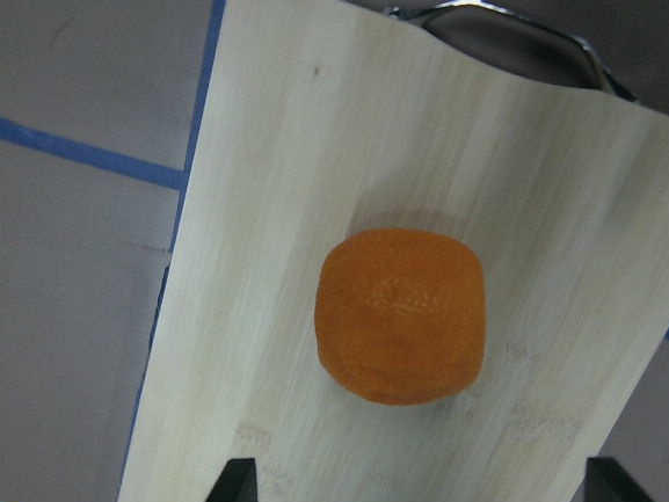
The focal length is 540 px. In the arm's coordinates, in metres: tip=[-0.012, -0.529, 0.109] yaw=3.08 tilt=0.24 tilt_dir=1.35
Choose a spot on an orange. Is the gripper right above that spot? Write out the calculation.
Orange: at (400, 292)
Where the gripper would land: (411, 397)
Offset right in the image ≈ -0.005 m
Offset up in the image ≈ 0.041 m
Image right, in the arm's axes = (cos(yaw), sin(yaw)) = (cos(3.08), sin(3.08)) = (-0.998, 0.062)
Image up, in the arm's axes = (-sin(yaw), cos(yaw)) = (-0.062, -0.998)
Move = offset right * image right + offset up * image up = -0.005 * (-0.998, 0.062) + 0.041 * (-0.062, -0.998) = (0.002, -0.041) m
Target = tip + move = (-0.012, -0.529) + (0.002, -0.041) = (-0.010, -0.570) m
Distance to move = sqrt(0.002^2 + (-0.041)^2) = 0.041 m
Lined up (within 0.02 m)? 0.041 >= 0.02, so no
